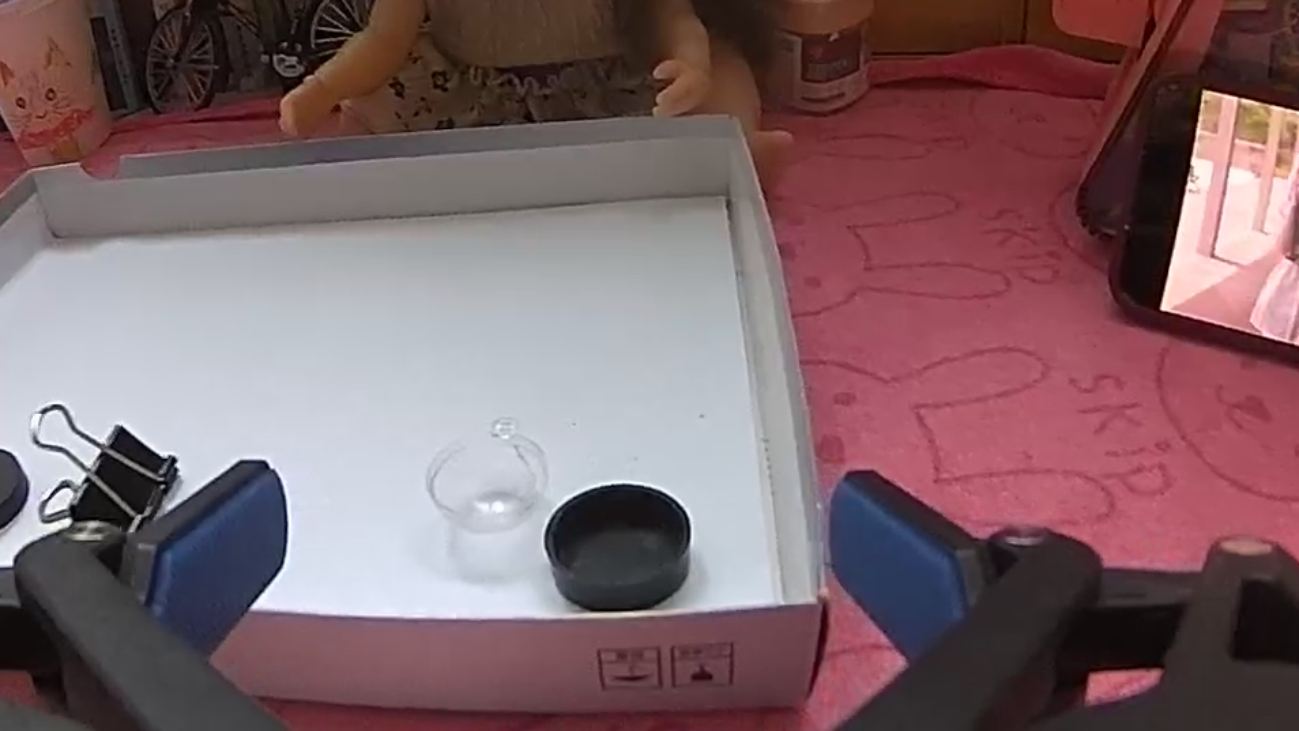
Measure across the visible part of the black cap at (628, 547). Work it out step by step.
Actual size ≈ 3.4 cm
Edges: (545, 547), (691, 547)
Size in pixels = 691 − 545 = 146 px
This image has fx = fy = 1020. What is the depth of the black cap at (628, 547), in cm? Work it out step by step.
Distance = focal length × actual size / size in pixels = 1020 × 3.4 / 146 = 23.8 cm
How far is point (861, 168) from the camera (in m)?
0.405
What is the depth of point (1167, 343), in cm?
28.2
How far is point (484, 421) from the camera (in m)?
0.286
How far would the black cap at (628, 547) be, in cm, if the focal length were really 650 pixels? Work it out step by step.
Distance = focal length × actual size / size in pixels = 650 × 3.4 / 146 = 15.1 cm
